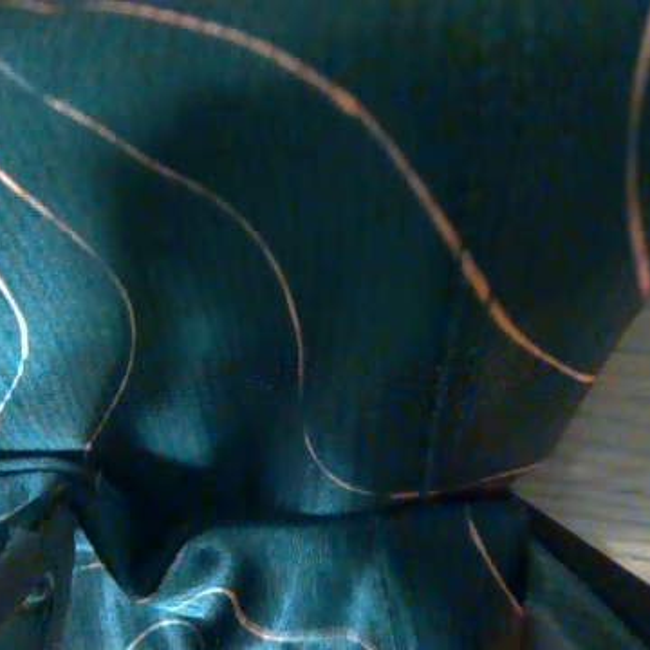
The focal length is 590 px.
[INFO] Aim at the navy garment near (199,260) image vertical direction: up
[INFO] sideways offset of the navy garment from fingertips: left by 0.9cm
